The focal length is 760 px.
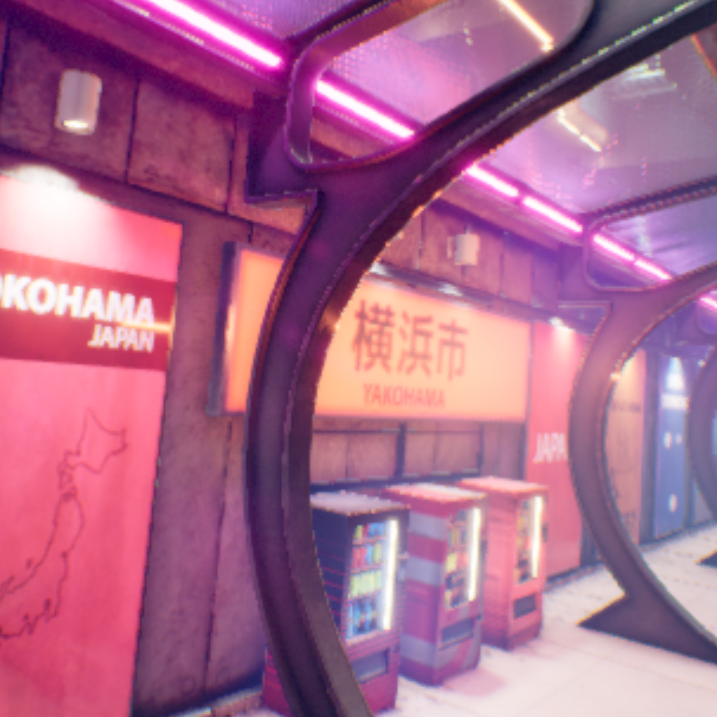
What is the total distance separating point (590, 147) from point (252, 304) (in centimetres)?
2818

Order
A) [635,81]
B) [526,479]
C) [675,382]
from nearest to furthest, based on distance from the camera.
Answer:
[526,479]
[675,382]
[635,81]

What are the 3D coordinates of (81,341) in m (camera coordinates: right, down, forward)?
(-2.24, -0.15, 5.96)

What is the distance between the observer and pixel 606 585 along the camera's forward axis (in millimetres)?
14651

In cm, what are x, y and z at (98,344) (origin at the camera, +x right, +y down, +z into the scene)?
(-215, -14, 609)

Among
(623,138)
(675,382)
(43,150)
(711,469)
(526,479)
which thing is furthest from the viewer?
(623,138)

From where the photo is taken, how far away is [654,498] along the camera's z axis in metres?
19.0

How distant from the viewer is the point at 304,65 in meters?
6.37

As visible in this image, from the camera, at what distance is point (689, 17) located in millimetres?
4568

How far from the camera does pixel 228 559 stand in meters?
7.67

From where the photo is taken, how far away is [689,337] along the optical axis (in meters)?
18.0

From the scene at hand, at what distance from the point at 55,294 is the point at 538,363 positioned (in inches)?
364

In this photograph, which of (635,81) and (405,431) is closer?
(405,431)

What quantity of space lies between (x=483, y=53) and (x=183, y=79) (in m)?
17.0

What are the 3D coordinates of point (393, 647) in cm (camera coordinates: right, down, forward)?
(33, 295, 826)

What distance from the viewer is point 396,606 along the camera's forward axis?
8229 millimetres

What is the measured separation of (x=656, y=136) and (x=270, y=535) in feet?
97.2

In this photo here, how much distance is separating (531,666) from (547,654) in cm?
61

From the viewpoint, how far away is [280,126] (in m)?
6.53

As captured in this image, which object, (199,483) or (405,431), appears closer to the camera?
(199,483)

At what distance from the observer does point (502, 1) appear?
19.6 m

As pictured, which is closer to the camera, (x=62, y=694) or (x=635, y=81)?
(x=62, y=694)

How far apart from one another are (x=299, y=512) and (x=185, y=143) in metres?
3.48
